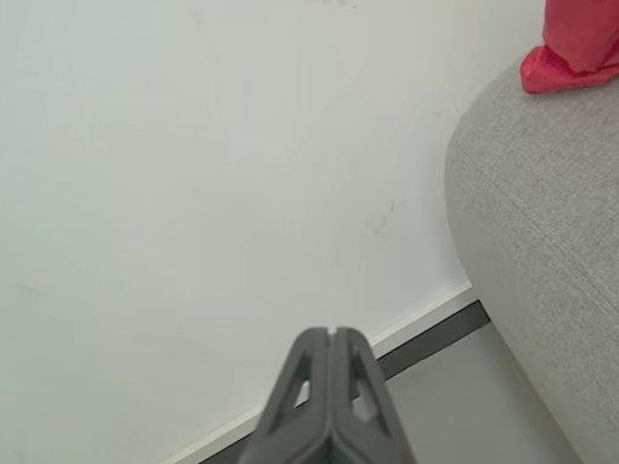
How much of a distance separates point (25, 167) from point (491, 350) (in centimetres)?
55.7

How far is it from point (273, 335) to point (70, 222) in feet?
0.868

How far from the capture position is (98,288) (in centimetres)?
66.2

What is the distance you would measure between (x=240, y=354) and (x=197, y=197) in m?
0.218

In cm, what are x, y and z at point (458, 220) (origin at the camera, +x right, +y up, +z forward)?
(11.6, 0.9, 45.7)

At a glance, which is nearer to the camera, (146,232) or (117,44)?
(117,44)

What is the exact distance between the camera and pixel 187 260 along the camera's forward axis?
25.99 inches

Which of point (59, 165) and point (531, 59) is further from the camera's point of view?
point (59, 165)

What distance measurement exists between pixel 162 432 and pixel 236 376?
139mm

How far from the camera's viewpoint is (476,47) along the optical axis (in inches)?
23.32

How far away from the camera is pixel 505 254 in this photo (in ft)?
1.178

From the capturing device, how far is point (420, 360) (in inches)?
29.89

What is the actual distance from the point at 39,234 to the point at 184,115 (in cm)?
20.2

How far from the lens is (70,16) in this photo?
540 millimetres

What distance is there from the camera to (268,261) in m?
0.674

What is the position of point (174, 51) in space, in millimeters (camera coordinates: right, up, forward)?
(-124, 163, 563)

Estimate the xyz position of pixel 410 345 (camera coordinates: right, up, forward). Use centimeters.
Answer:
(13.1, -14.9, 74.6)

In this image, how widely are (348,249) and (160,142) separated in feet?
0.773

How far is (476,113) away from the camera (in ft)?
1.466

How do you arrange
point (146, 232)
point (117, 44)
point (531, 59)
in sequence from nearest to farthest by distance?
point (531, 59), point (117, 44), point (146, 232)

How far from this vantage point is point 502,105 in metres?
0.414

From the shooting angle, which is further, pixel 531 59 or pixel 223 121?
pixel 223 121

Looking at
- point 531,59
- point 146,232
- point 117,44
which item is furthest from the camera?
point 146,232
